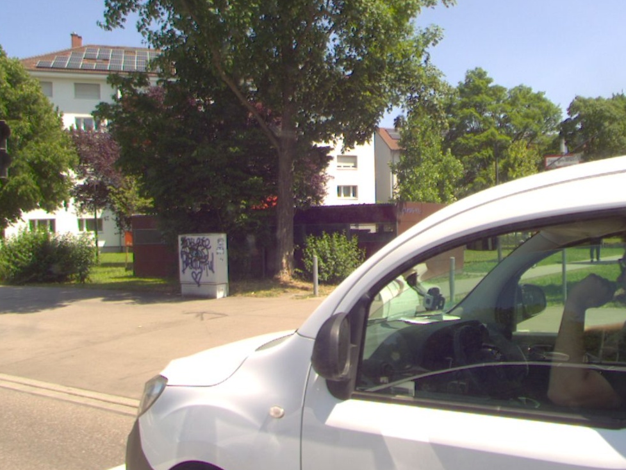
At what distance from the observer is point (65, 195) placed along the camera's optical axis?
30948 millimetres

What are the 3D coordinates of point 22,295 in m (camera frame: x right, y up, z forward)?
(-7.04, -1.42, 15.67)

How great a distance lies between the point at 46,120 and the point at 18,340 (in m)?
23.8

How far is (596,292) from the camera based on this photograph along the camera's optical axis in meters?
1.75

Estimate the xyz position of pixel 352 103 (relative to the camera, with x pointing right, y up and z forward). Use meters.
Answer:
(1.03, 3.22, 15.98)

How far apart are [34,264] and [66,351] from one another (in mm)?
12362

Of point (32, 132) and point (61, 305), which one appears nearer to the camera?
point (61, 305)

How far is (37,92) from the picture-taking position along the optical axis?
2983 cm

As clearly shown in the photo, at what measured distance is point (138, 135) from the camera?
1633 centimetres

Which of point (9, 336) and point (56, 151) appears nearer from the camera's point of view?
point (9, 336)

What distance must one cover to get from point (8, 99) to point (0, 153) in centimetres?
2540

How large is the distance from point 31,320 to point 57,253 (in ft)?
30.2

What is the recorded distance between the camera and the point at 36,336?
380 inches

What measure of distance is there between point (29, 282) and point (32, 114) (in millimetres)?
13779

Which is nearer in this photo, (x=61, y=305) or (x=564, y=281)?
(x=564, y=281)

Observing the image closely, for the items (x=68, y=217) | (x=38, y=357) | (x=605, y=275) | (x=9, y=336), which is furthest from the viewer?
(x=68, y=217)

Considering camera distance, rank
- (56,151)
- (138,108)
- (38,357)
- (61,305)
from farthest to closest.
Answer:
(56,151)
(138,108)
(61,305)
(38,357)

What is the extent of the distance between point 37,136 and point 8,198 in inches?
147

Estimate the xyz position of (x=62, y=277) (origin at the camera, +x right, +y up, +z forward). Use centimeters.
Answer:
(-790, -129, 2032)

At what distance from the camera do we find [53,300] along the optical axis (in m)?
14.5

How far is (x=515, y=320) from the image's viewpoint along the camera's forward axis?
3.27 meters

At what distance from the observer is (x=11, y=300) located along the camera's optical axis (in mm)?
14648

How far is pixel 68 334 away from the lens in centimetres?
971
